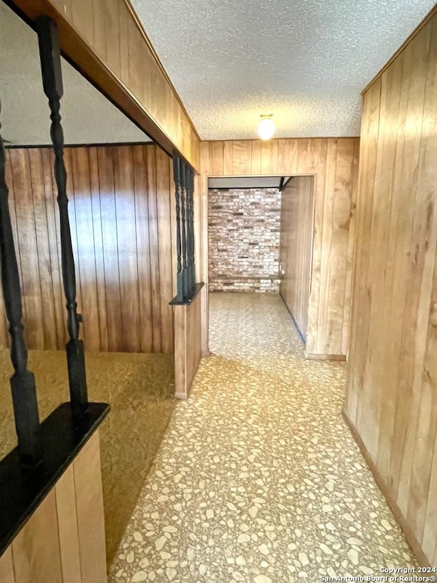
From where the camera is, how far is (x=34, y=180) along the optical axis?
11.9ft

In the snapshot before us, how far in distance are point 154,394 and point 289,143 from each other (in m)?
2.76

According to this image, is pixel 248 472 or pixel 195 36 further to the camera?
pixel 248 472

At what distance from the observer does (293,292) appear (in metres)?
5.26

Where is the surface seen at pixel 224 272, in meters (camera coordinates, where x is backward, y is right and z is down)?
(-7.77, 0.14, -0.45)

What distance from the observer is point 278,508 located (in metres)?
1.72

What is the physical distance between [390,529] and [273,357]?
84.9 inches

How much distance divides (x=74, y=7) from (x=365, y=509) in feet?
7.95

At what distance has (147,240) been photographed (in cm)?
360

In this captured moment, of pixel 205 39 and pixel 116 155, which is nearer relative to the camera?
pixel 205 39

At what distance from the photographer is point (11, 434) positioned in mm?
2281

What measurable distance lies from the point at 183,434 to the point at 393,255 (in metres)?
1.78

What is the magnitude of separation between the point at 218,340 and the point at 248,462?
7.43ft

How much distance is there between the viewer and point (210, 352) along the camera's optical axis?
384 cm

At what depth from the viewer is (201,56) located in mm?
1758

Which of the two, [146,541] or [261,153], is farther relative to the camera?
[261,153]

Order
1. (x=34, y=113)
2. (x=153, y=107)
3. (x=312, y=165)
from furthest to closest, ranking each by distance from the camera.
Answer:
(x=312, y=165)
(x=34, y=113)
(x=153, y=107)

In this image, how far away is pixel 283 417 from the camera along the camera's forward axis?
2541 mm

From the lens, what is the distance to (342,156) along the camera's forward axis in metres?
3.34

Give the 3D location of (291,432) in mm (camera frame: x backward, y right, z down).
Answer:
(-2352, 519, 1008)

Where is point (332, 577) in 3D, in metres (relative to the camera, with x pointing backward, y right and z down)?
(-1.37, 0.48, 1.19)

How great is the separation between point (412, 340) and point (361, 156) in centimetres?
138

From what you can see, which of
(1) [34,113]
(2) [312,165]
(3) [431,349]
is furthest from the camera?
(2) [312,165]
